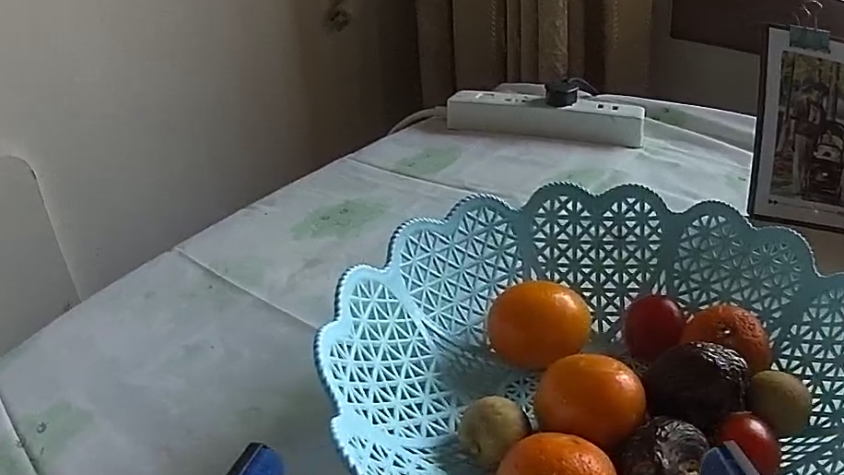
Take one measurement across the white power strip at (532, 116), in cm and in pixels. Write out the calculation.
Real size ≈ 18.7 cm
Endpoints: (445, 108), (643, 127)
Size in pixels = √((643 − 445)² + (127 − 108)²) = 199 px
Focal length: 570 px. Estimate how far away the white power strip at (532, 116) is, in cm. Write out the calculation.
Distance from the camera = focal length × real size ÷ size in pixels = 570 × 18.7 ÷ 199 = 53.6 cm
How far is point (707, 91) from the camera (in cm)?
80.8
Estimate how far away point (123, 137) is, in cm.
52.9
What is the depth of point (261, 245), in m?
0.346
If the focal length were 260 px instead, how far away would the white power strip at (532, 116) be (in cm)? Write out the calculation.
Distance from the camera = focal length × real size ÷ size in pixels = 260 × 18.7 ÷ 199 = 24.4 cm
